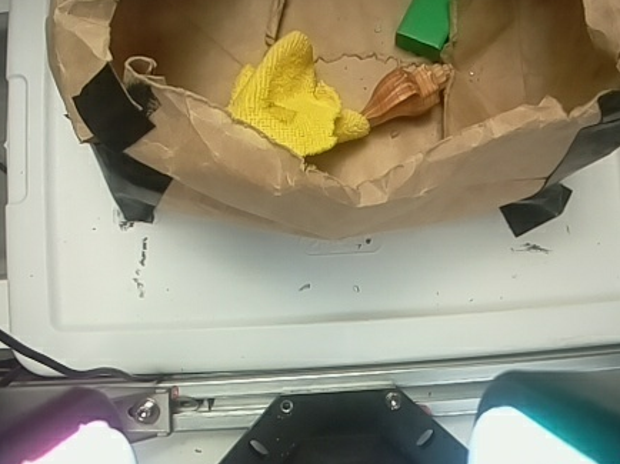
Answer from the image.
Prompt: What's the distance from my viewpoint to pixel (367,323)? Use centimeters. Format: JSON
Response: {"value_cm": 27.9}

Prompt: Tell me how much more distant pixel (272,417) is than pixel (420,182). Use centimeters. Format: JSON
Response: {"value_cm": 8.4}

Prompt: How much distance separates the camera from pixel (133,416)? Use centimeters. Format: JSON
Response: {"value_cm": 25.9}

